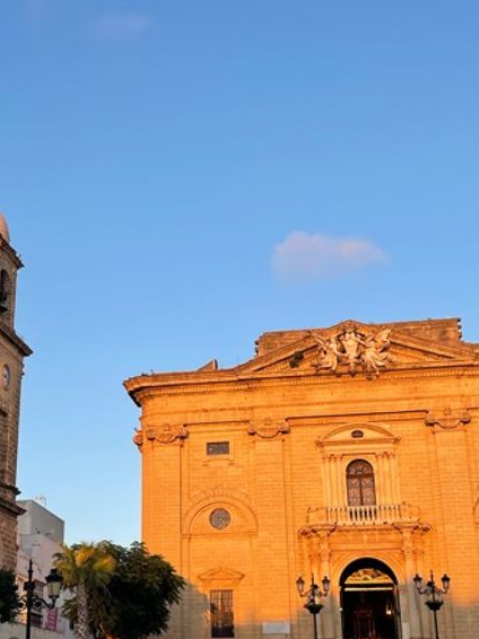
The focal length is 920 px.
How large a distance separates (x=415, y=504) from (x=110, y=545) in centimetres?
1548

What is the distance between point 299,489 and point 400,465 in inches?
192

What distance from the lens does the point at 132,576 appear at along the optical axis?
36442 mm

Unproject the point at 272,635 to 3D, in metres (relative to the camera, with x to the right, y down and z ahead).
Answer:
(1.54, 14.38, 41.22)

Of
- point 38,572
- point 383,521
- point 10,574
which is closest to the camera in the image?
point 10,574

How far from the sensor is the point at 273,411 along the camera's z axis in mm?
45468

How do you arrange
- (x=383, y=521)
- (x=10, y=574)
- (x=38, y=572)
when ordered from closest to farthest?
(x=10, y=574)
(x=383, y=521)
(x=38, y=572)

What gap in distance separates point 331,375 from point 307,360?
56.9 inches

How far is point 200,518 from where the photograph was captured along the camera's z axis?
44.4 meters

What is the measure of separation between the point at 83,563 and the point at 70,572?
54 centimetres

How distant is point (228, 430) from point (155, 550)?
692 centimetres

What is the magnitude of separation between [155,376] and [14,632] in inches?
602

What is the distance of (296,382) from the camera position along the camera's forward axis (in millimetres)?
45747

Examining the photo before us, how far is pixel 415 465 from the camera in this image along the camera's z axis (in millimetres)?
43801

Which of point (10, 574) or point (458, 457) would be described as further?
point (458, 457)

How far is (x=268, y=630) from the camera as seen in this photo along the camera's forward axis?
136ft

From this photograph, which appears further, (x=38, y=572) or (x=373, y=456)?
(x=38, y=572)

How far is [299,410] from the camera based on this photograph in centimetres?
4539

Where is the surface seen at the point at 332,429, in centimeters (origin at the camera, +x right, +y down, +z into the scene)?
(452, 536, 4483)

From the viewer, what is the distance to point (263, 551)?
141 feet

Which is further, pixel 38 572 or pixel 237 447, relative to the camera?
pixel 38 572

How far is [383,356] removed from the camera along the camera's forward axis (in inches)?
1790

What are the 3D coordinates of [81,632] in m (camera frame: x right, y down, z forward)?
(-5.33, 10.62, 30.38)
